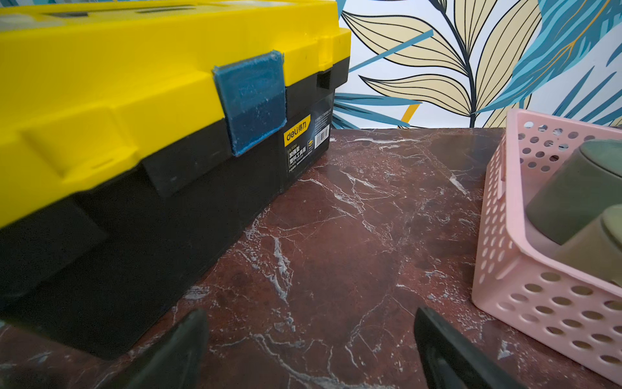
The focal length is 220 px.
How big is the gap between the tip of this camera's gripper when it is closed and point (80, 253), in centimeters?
11.0

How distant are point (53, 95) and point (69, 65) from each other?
0.013 metres

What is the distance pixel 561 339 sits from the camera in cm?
15.8

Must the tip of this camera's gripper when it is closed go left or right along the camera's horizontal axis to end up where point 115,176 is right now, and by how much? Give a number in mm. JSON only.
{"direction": "left", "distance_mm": 90}

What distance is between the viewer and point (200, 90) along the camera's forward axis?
0.408 ft

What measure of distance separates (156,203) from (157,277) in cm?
6.0

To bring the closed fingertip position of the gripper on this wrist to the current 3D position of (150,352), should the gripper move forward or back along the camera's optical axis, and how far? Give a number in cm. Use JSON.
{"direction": "back", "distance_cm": 2.8}

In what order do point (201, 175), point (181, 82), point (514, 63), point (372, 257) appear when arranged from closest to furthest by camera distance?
point (181, 82), point (201, 175), point (372, 257), point (514, 63)

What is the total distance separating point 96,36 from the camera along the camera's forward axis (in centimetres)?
9.1

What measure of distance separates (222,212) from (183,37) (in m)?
0.122

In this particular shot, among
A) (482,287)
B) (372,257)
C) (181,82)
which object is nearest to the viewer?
(181,82)

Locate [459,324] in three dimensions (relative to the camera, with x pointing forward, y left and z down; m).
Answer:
(0.182, -0.125, 0.102)

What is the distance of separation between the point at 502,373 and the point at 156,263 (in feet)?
0.606

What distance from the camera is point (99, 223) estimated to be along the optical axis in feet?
0.356

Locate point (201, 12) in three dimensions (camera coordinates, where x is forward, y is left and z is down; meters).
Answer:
(0.124, 0.062, -0.096)

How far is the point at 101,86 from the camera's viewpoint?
96 millimetres

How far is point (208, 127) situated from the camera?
0.137 meters

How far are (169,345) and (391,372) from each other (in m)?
0.156

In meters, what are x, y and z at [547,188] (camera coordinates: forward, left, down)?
(0.243, -0.265, -0.005)

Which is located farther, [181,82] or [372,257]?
[372,257]

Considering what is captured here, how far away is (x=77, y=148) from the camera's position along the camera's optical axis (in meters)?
0.092

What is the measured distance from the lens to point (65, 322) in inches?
4.53

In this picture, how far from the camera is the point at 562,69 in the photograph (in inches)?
16.27

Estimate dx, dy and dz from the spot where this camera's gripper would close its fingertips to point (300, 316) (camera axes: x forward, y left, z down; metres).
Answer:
(0.089, 0.008, 0.046)

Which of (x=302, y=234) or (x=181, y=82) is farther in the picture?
(x=302, y=234)

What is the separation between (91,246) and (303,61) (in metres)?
0.191

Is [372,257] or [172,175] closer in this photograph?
[172,175]
